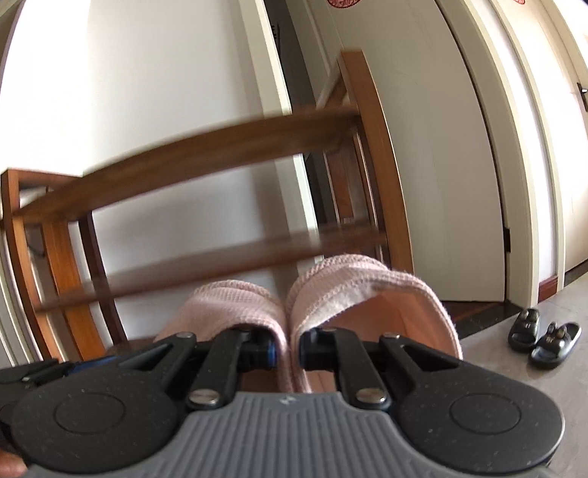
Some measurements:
the surface at column 209, row 50 camera distance: 664 millimetres
camera-to-surface at column 228, row 226 distance: 694 millimetres
sensor-to-surface at column 276, row 229 distance: 695 millimetres
estimated 3D distance, the surface at column 209, row 50 to the surface at column 387, row 447: 902 millimetres
distance camera to the surface at column 309, row 331: 96 millimetres
the surface at column 143, row 34 camera range: 650 millimetres
the surface at column 324, row 309 ↔ the surface at column 143, row 34 distance: 1040 millimetres
